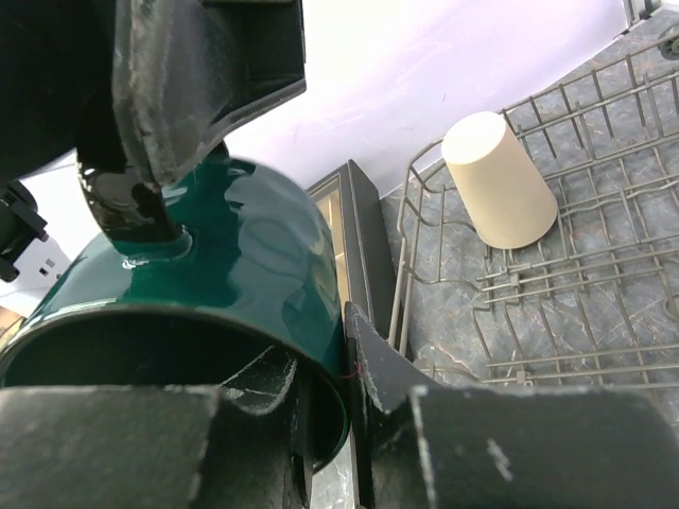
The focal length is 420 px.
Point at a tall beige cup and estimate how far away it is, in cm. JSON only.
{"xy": [507, 198], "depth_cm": 38.7}
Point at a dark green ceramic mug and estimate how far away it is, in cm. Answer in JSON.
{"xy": [244, 283], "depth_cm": 9.7}
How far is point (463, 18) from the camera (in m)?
0.582
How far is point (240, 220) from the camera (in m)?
0.112
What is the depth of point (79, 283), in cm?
9.3
